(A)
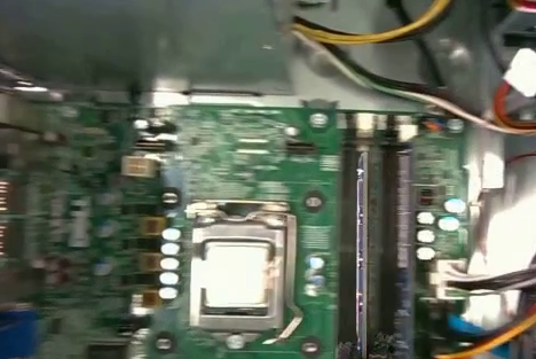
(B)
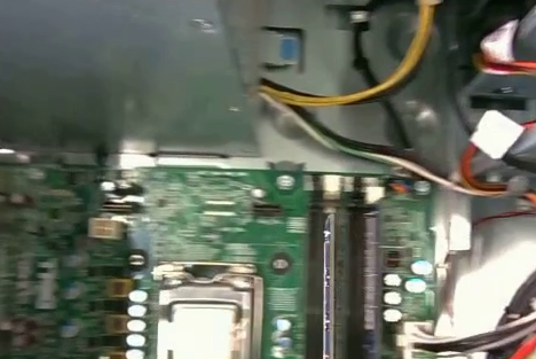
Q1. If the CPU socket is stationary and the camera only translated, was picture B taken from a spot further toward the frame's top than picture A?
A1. yes

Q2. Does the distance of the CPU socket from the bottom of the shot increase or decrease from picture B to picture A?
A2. increase

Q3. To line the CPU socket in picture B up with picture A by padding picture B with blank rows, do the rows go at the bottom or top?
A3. bottom

